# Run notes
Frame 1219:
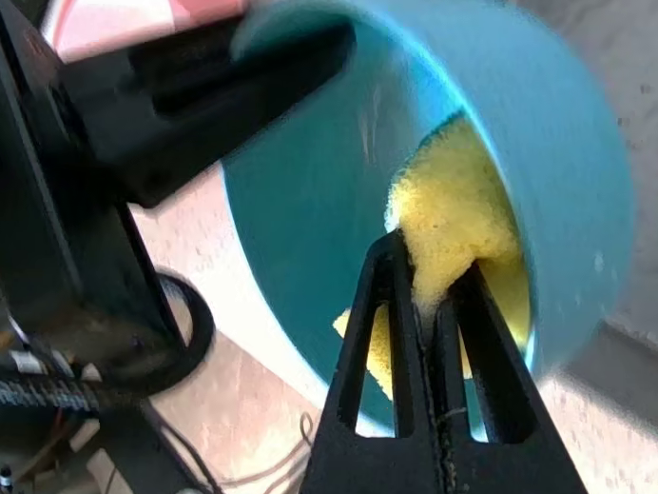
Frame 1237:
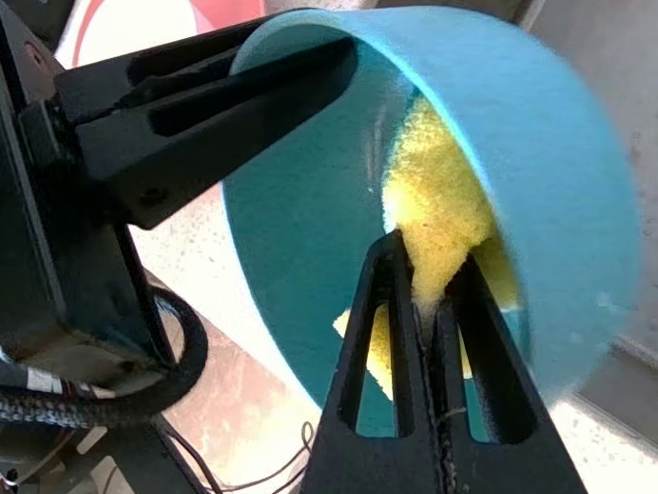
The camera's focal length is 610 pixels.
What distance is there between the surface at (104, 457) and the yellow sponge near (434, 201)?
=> About 49.6cm.
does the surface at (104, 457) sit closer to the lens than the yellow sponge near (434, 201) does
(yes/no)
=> No.
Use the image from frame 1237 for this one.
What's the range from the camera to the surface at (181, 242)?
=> About 49.1cm.
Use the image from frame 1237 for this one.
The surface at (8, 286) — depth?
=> About 13.6cm.
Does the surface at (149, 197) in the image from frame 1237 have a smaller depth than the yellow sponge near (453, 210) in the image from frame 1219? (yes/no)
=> No.
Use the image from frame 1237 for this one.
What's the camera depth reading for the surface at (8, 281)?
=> About 13.7cm.
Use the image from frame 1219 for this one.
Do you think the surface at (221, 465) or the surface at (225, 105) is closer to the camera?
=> The surface at (225, 105).
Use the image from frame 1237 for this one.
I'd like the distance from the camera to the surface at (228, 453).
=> About 156.7cm.
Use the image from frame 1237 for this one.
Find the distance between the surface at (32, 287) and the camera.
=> About 13.5cm.
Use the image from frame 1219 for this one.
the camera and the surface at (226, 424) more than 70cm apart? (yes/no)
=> Yes.
